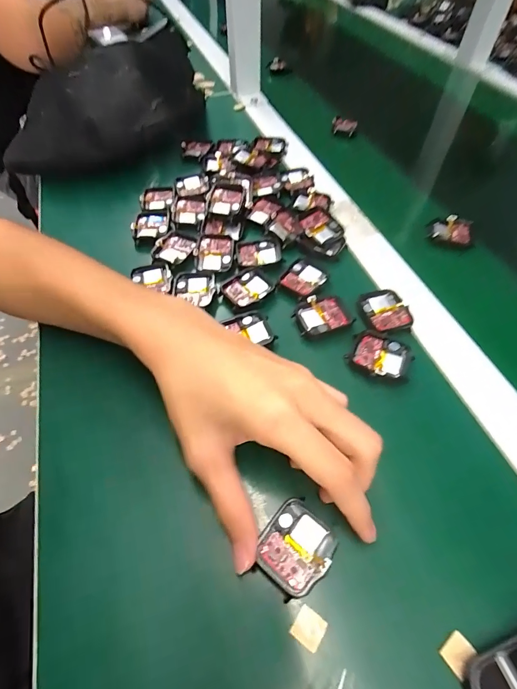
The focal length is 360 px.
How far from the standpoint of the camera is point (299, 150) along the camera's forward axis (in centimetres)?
45.8

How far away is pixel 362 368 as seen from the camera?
0.276m

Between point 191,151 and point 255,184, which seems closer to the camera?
point 255,184

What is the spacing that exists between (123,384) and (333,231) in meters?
0.241

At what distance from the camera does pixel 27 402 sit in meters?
1.099

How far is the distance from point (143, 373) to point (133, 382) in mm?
10

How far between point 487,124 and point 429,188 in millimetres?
489

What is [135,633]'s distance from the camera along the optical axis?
8.17 inches

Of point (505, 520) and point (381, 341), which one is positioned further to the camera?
point (381, 341)

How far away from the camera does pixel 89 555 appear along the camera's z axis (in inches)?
8.69

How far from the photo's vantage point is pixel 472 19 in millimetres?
615

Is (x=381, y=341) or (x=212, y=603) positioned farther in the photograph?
(x=381, y=341)

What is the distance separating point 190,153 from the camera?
466 mm

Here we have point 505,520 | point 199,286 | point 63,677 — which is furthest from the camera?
point 199,286

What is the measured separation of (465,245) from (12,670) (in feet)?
1.828

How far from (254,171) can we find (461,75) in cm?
52.2

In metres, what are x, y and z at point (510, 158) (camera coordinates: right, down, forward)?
(0.807, -0.595, 1.152)

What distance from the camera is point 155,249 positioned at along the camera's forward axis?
353 mm

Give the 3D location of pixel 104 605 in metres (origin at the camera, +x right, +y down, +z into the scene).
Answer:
(-0.090, 0.152, 0.209)

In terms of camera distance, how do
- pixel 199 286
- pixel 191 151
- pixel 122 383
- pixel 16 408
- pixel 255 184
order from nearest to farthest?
1. pixel 122 383
2. pixel 199 286
3. pixel 255 184
4. pixel 191 151
5. pixel 16 408

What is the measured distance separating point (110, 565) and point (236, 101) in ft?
1.991

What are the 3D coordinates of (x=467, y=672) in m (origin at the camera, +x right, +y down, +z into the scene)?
(0.104, 0.163, 0.179)

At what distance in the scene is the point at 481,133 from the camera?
3.487 feet
